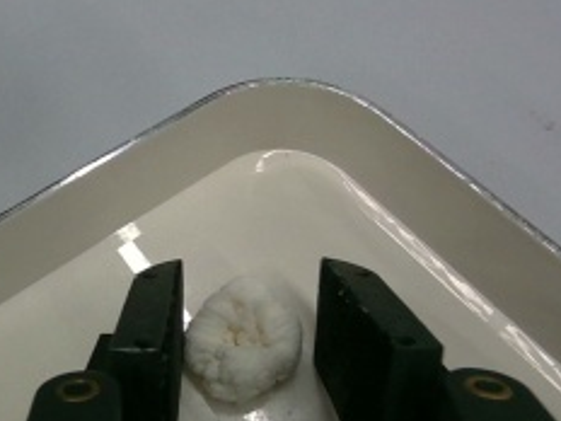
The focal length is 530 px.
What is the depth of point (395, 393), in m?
0.068
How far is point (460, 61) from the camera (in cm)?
15.6
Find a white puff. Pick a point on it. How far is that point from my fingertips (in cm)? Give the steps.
Where the fingertips would meet: at (248, 298), depth ~ 11.2 cm
White puff: at (245, 330), depth ~ 10.2 cm
Forward = object depth - fingertip depth = 10.2 - 11.2 = -1.0 cm
Right of the fingertips ~ -0.1 cm
Down from the fingertips ~ 0.6 cm
Total distance = sqrt(forward**2 + right**2 + down**2) = sqrt((-1.0)**2 + (-0.1)**2 + 0.6**2) = 1.2 cm
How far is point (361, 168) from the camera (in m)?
0.129
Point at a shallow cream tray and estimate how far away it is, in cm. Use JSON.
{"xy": [281, 177], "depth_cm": 13.5}
